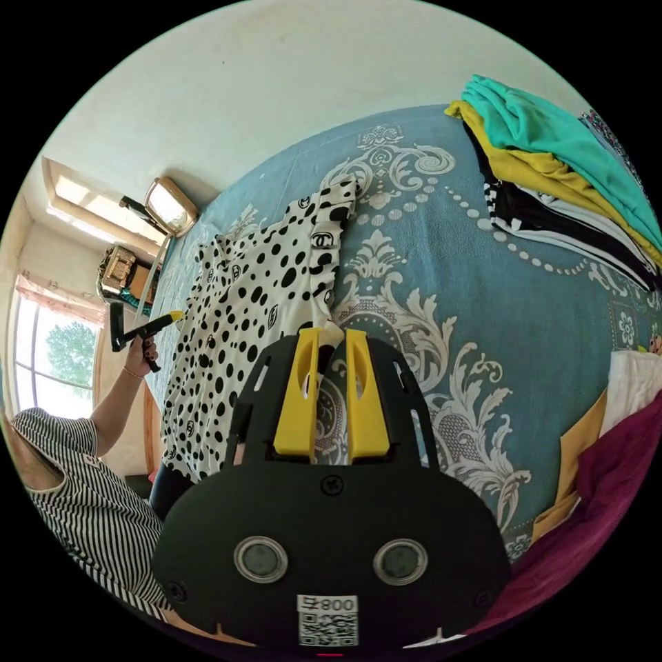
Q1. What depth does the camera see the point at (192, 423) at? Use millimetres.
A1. 466mm.

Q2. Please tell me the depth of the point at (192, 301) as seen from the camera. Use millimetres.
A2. 659mm.

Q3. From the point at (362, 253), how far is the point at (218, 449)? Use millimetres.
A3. 535mm.

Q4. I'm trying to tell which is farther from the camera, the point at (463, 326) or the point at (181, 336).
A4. The point at (181, 336).

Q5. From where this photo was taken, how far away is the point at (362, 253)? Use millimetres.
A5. 312mm.

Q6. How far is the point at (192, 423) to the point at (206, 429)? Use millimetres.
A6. 109mm.

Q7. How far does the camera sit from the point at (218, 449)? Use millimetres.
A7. 374mm.

